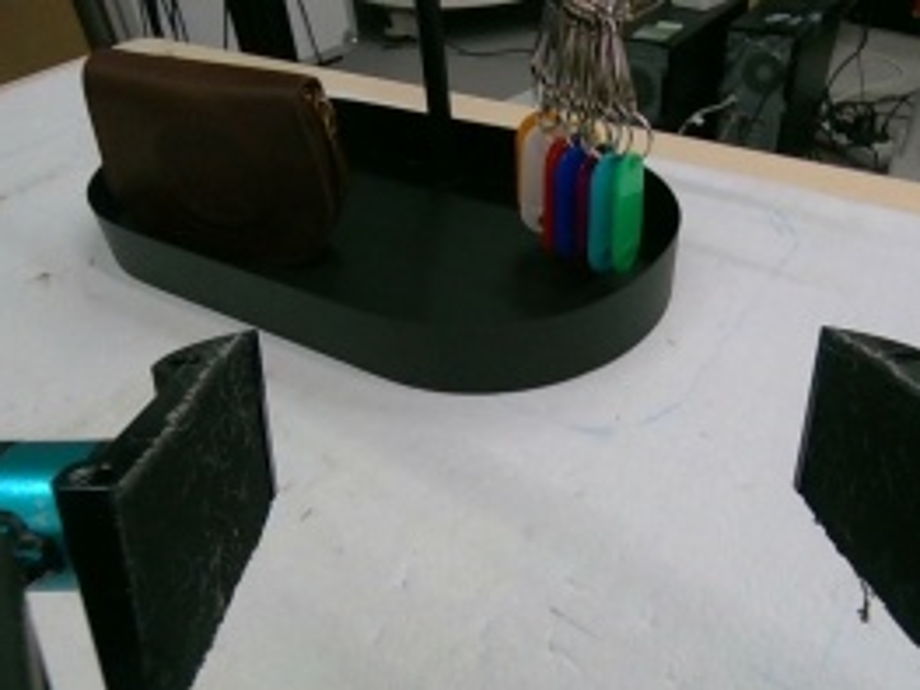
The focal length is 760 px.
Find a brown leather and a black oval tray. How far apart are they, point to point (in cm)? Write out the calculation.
Brown leather: pixel (215, 131), depth: about 30.8 cm
Black oval tray: pixel (435, 299), depth: about 31.9 cm
Offset in the image plane: about 11.2 cm
Depth offset = 31.9 - 30.8 = 1.1 cm
Straight-line distance = sqrt(offset in the image plane^2 + depth offset^2) = sqrt(11.2^2 + 1.1^2) = 11.3 cm
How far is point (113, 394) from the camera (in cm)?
29.2
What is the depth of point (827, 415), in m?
0.110
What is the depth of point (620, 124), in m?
0.286
